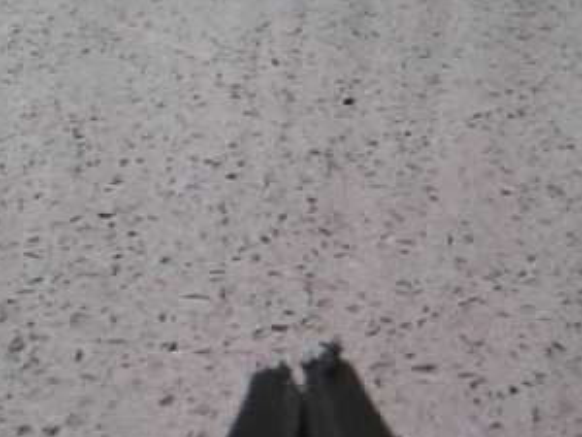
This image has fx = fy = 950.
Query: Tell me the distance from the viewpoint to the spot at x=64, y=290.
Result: 18.9 cm
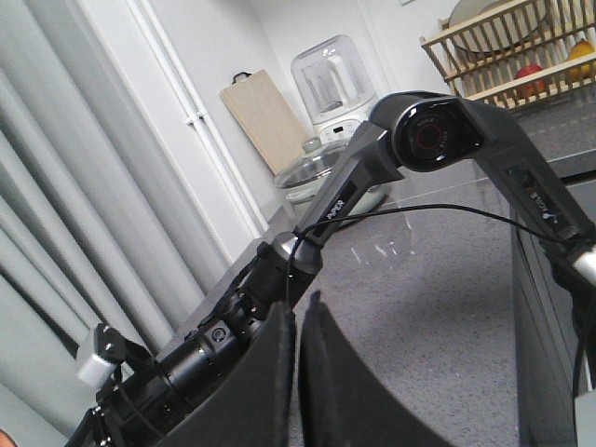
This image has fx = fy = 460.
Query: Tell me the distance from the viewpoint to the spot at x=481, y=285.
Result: 63.3 cm
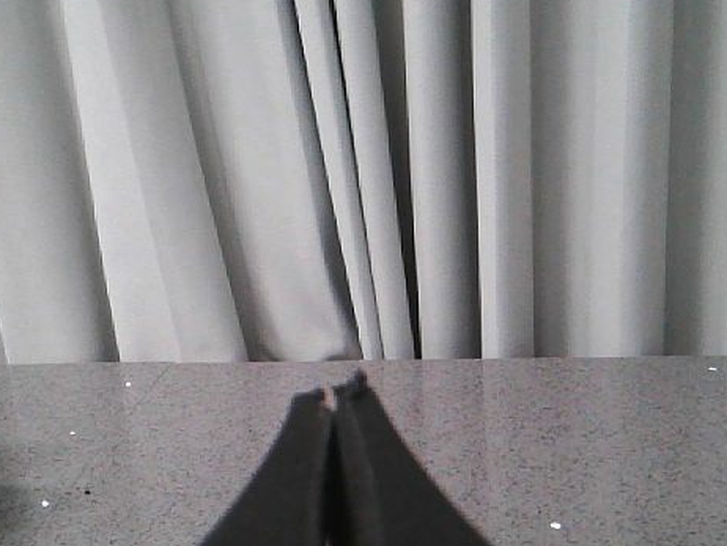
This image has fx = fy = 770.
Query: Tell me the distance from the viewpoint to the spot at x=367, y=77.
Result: 68.3 cm
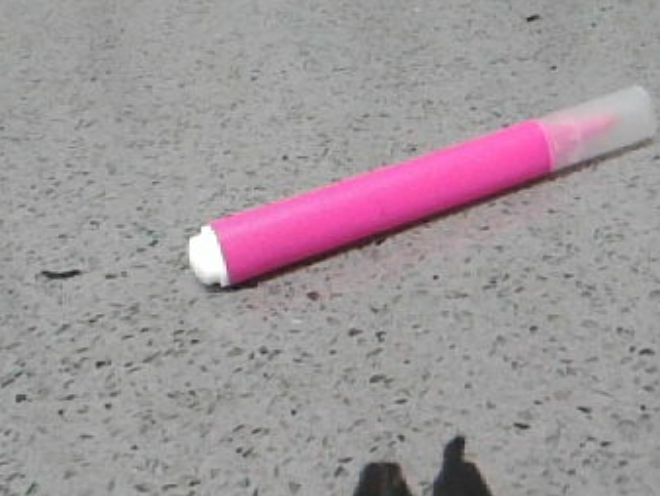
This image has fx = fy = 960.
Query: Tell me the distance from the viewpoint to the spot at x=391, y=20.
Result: 36.7 cm
